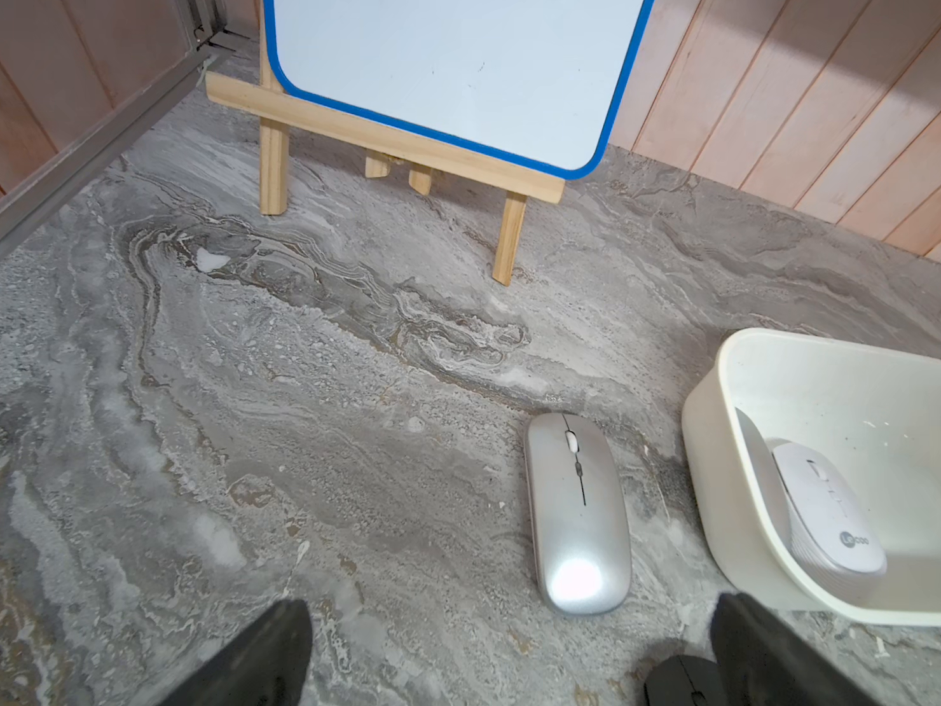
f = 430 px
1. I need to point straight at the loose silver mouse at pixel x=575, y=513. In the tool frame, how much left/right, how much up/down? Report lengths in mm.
right by 35 millimeters, then down by 84 millimeters
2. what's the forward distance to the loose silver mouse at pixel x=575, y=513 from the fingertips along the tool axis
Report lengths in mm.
113 millimeters
